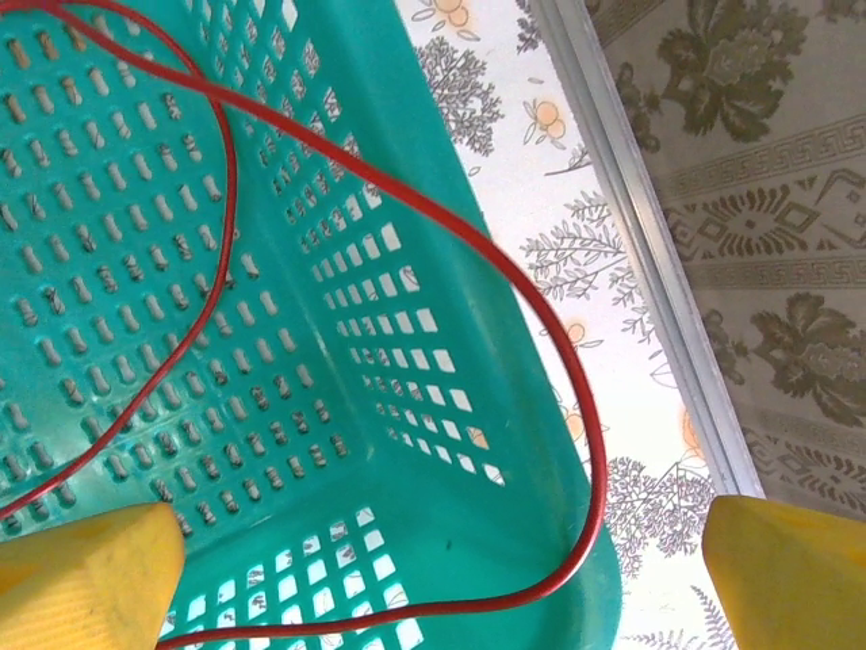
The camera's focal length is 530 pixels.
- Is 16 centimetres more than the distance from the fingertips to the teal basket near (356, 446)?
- yep
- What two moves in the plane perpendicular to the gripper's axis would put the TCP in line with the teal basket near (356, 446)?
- left by 3.2 centimetres, then down by 5.9 centimetres
